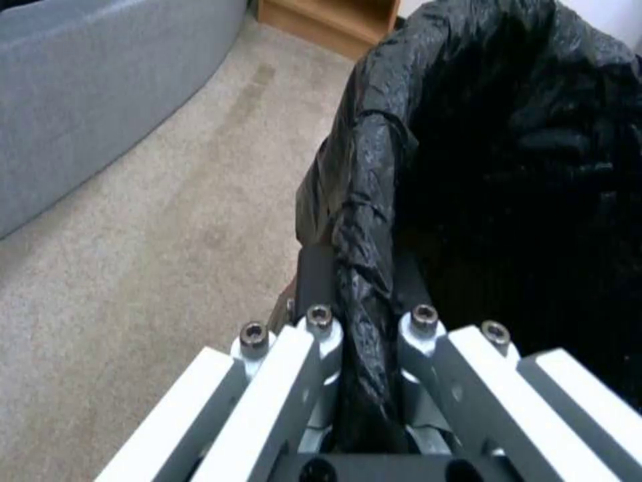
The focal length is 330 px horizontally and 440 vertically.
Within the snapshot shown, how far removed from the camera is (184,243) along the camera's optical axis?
48.7 cm

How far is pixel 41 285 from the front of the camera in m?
0.40

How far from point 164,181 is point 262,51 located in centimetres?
47.4

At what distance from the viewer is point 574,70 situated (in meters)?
0.17

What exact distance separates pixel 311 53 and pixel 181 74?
437 mm

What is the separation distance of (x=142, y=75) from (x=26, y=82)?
0.581 ft

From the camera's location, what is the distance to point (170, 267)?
1.506 ft

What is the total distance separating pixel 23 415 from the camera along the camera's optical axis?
0.33m

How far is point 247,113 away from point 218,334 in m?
0.41

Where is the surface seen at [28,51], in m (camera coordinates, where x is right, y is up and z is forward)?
(-0.340, 0.163, 0.372)

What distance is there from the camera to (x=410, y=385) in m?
0.10

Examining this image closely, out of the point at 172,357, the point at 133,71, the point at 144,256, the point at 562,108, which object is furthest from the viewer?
the point at 133,71

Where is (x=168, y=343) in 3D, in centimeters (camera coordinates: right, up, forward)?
(-19.0, -9.6, 40.1)

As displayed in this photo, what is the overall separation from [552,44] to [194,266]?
0.44 meters

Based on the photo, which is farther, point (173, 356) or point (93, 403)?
point (173, 356)

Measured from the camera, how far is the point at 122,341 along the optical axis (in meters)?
0.39

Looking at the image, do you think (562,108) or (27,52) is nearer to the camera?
(562,108)

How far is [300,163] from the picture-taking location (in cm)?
66.2

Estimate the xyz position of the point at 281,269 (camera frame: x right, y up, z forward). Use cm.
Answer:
(-6.5, -3.4, 50.6)

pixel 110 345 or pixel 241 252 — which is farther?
pixel 241 252

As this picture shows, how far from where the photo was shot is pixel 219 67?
78.2 cm

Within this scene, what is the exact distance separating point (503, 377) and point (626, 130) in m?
0.17

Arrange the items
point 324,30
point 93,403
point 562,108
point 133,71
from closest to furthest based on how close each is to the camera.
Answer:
point 562,108, point 93,403, point 133,71, point 324,30
